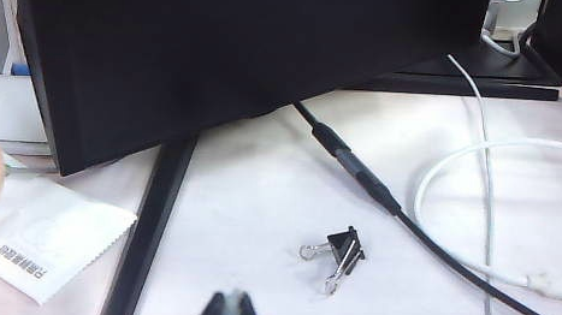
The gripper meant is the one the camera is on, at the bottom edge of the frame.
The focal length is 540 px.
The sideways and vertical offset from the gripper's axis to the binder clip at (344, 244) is 40 millimetres right and 144 millimetres down.
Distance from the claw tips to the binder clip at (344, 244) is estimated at 221 millimetres.
